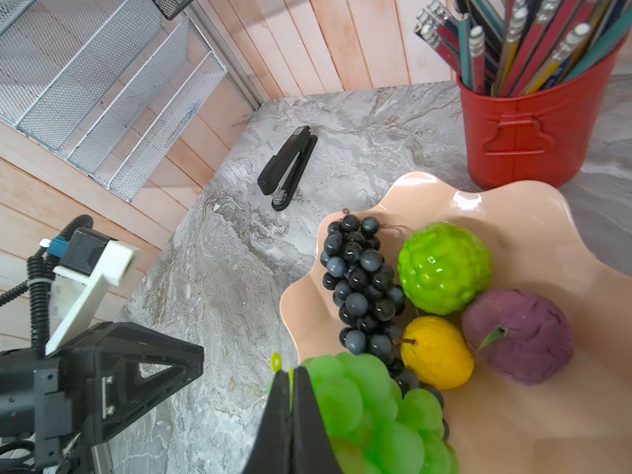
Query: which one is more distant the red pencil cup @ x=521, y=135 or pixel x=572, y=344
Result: the red pencil cup @ x=521, y=135
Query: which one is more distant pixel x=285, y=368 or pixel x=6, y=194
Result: pixel x=6, y=194
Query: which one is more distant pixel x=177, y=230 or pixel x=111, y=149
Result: pixel x=177, y=230
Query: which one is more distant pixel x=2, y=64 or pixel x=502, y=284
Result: pixel x=2, y=64
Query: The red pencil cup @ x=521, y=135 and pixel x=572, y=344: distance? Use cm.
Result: 14.3 cm
